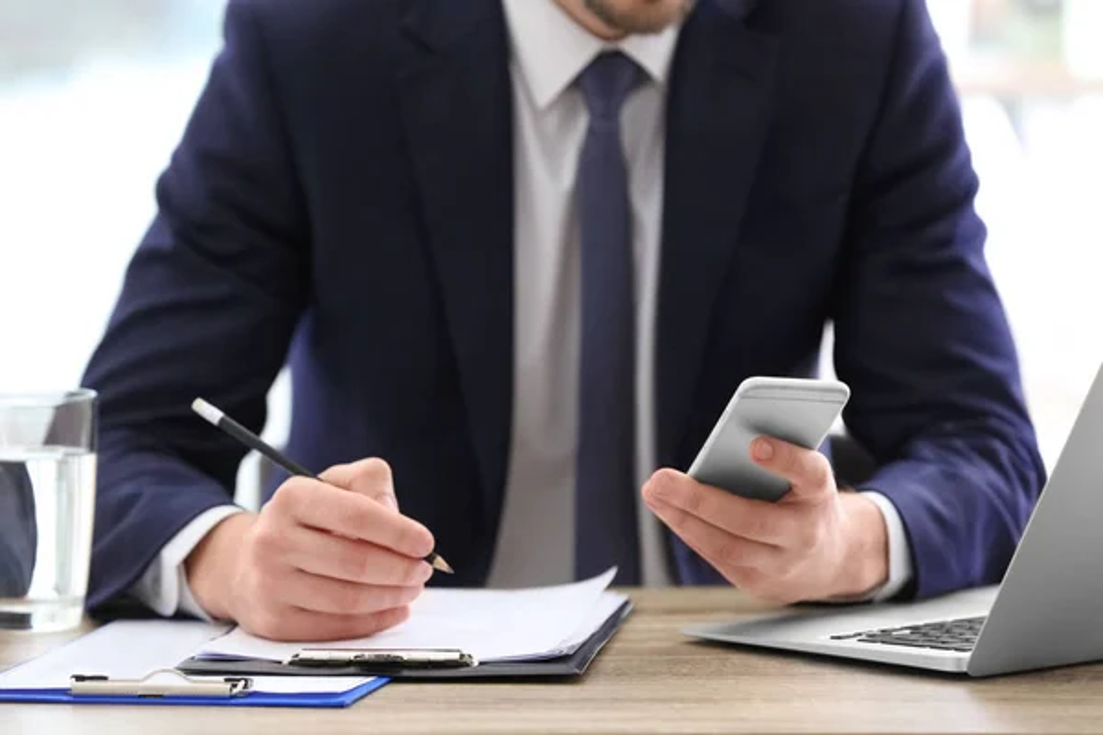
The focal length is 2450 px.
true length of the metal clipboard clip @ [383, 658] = 0.11 metres
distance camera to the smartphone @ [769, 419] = 1.47 metres
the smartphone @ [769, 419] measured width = 0.07 metres
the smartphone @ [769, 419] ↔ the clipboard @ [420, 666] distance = 0.26 metres
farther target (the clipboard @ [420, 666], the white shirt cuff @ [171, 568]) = The white shirt cuff
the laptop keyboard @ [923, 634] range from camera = 1.56 metres
